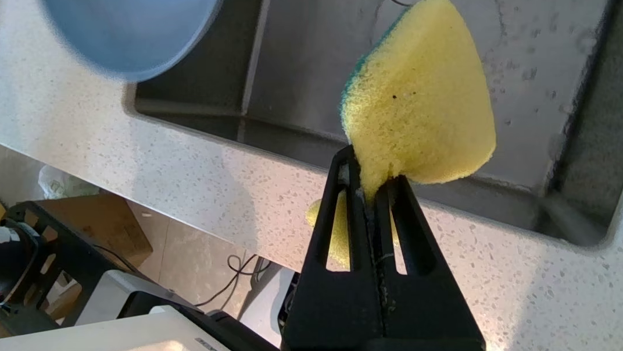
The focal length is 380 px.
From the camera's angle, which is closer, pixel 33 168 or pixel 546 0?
pixel 546 0

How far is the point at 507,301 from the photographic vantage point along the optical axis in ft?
0.926

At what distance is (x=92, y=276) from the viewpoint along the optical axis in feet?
1.656

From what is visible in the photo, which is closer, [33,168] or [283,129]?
[283,129]

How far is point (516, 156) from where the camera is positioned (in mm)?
466

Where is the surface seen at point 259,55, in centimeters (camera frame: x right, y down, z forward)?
(-8.7, -20.2, 63.2)

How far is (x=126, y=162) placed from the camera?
0.459 m

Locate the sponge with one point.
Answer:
(420, 110)

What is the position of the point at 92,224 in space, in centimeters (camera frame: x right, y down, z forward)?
(-88.9, 19.9, 155.7)

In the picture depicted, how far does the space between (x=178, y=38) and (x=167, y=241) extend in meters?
1.574

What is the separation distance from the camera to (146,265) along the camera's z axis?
1724mm

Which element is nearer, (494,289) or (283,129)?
(494,289)

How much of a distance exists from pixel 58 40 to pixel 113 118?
0.477 ft

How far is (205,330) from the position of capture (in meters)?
0.465

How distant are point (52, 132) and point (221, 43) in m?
0.265

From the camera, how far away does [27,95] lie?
0.538 metres

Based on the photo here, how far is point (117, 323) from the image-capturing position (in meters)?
0.377

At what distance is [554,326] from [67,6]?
1.515ft
